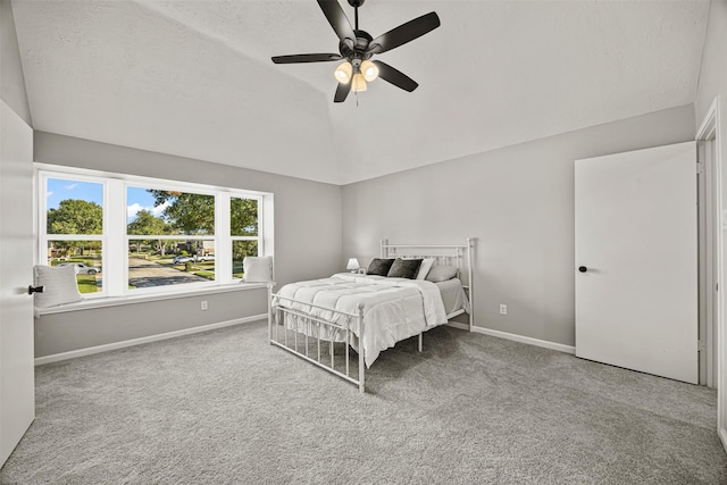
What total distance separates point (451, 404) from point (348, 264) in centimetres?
350

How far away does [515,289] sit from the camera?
383 centimetres

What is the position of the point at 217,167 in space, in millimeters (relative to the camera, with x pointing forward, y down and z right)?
(4484, -1123, -2186)

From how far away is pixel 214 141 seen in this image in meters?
4.11

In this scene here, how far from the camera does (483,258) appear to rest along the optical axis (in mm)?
4117

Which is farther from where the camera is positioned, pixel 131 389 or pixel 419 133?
pixel 419 133

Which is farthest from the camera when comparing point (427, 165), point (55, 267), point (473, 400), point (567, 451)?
point (427, 165)

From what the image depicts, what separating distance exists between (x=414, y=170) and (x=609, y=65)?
2.64 meters

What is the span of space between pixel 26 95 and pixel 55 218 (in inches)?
51.7

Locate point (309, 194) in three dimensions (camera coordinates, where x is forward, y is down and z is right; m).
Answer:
(5.66, -0.90, -1.02)

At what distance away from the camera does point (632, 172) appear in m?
2.92

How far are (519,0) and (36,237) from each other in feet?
17.5

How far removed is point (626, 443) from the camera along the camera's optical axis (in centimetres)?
189

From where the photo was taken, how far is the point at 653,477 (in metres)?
1.62

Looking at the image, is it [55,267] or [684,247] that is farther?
[55,267]

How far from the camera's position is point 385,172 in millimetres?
5230

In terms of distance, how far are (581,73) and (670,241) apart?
5.80 ft

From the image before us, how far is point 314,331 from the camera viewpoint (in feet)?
10.2

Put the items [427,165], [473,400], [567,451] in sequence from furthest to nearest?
[427,165] → [473,400] → [567,451]

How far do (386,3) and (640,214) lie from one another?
305 centimetres

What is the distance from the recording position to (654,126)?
293 centimetres

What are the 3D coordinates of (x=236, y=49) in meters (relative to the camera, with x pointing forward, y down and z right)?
(3.22, -2.08, -1.36)

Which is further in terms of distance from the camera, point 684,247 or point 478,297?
point 478,297
